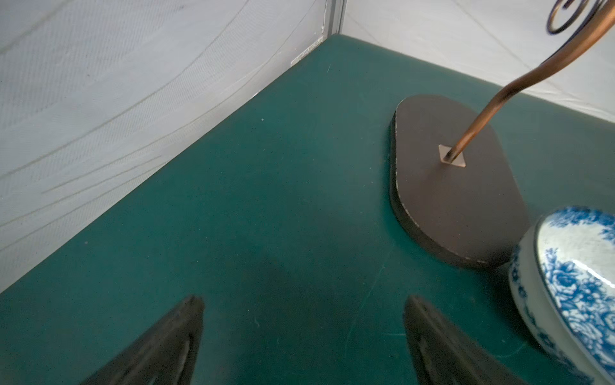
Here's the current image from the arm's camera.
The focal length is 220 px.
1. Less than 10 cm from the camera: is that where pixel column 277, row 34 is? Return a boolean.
False
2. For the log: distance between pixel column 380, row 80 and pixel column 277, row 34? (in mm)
178 mm.
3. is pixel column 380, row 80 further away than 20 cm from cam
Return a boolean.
True
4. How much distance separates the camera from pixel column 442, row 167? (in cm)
22.0 cm.
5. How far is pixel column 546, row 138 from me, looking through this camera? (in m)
0.286 m.
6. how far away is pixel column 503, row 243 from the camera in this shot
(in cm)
17.4 cm.
